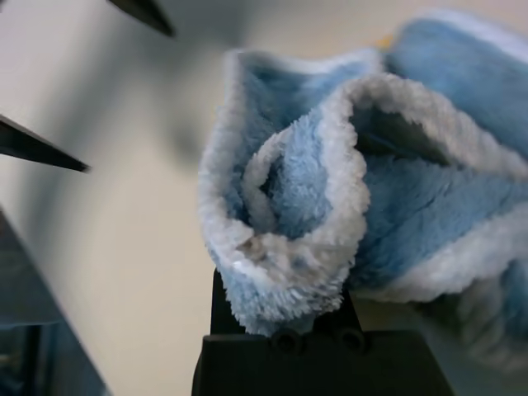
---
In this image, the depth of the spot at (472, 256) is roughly 0.09 meters.
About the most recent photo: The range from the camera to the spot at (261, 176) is 0.09 meters.
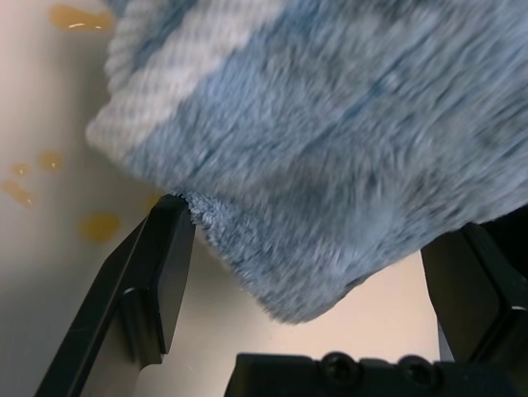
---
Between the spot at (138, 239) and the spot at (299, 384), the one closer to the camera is the spot at (299, 384).
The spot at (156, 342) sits 0.09 meters from the camera.
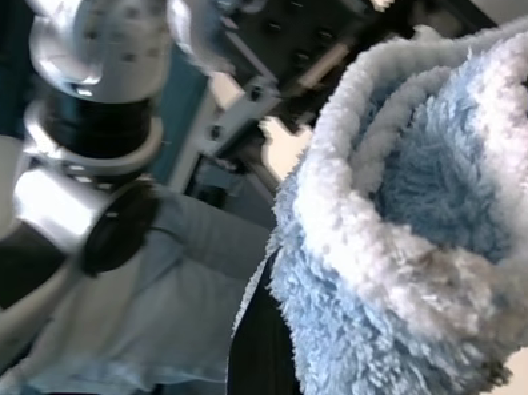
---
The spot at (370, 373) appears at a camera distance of 0.07 meters.
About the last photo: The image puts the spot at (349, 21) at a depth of 0.19 meters.
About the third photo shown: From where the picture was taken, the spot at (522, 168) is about 0.07 meters away.
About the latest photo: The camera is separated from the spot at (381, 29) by 0.19 meters.
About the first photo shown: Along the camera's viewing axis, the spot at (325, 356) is 0.06 meters out.
